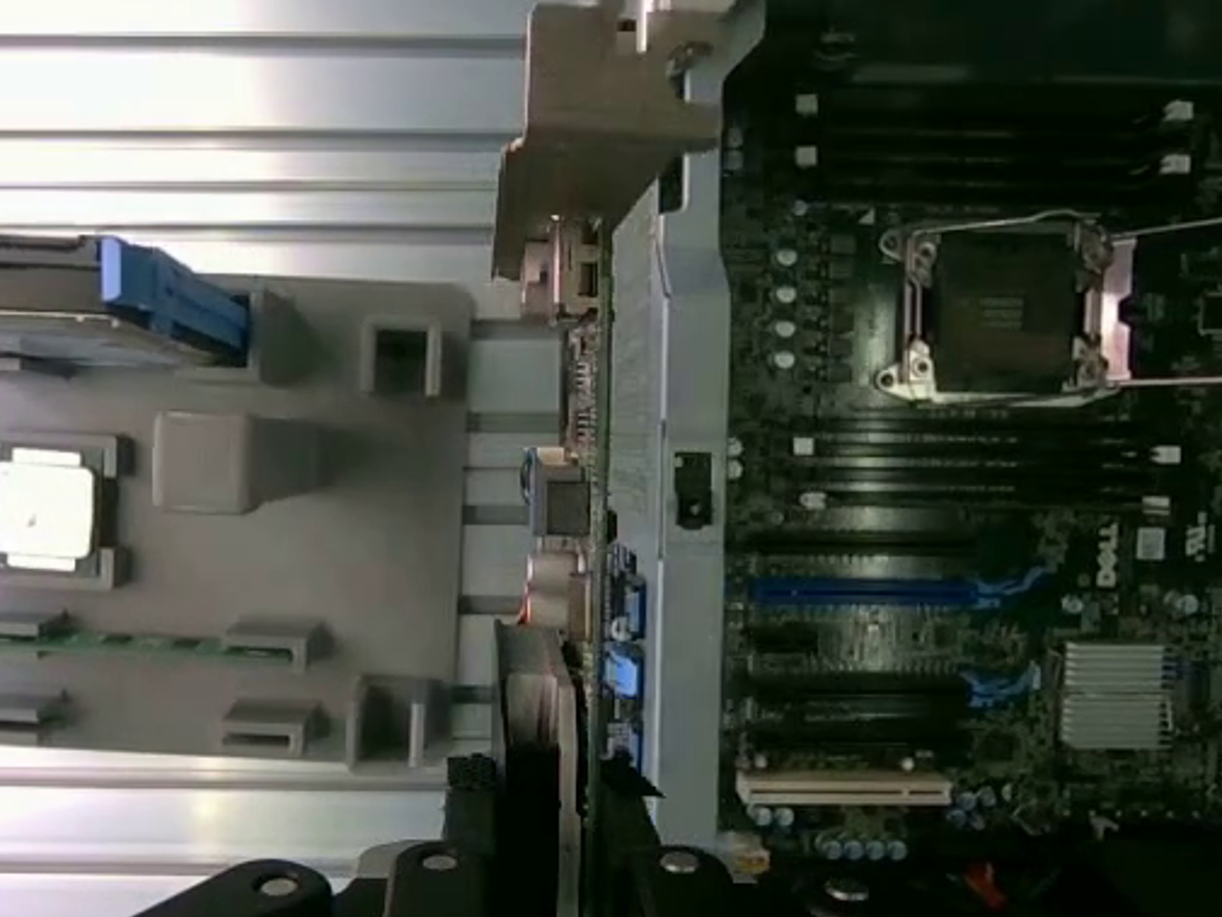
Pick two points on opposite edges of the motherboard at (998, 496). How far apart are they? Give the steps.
Actual size ≈ 31.1 cm
Endpoints: (998, 88), (998, 845)
Size in pixels = 845 - 88 = 757 px
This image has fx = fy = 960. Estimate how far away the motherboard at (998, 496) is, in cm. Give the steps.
Distance from the camera = focal length * actual size / size in pixels = 960 * 31.1 / 757 = 39.4 cm
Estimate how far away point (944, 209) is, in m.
0.39
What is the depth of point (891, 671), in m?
0.40
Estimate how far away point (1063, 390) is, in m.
0.39
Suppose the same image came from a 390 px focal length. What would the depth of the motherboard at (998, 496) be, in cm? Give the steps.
Distance from the camera = focal length * actual size / size in pixels = 390 * 31.1 / 757 = 16.0 cm
